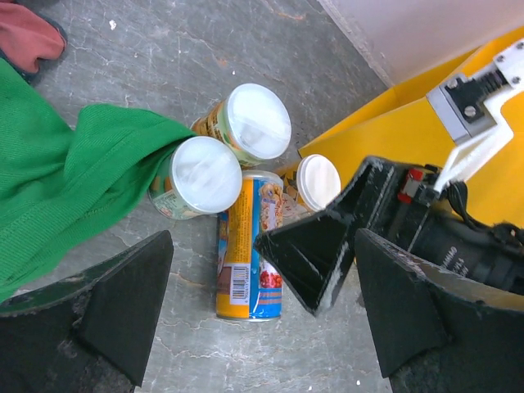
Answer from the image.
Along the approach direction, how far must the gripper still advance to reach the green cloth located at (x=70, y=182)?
roughly 82 millimeters
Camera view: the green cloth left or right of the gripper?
left
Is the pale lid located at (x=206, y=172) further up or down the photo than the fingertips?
up
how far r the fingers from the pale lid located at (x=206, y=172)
roughly 140 millimeters
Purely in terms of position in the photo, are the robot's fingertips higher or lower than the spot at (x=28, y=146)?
lower
